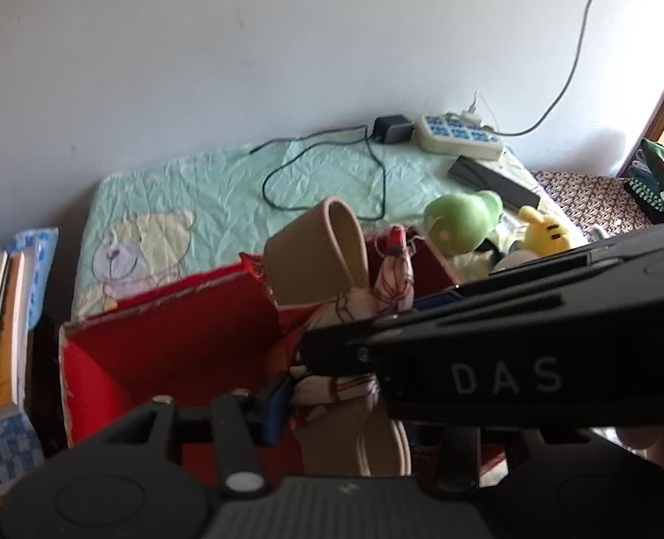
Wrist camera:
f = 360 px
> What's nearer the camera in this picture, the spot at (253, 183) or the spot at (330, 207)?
spot at (330, 207)
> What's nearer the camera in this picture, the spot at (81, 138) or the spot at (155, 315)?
spot at (155, 315)
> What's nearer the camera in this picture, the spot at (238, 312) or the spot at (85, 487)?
spot at (85, 487)
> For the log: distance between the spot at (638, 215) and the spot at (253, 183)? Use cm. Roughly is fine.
109
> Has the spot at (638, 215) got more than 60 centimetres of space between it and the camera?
yes
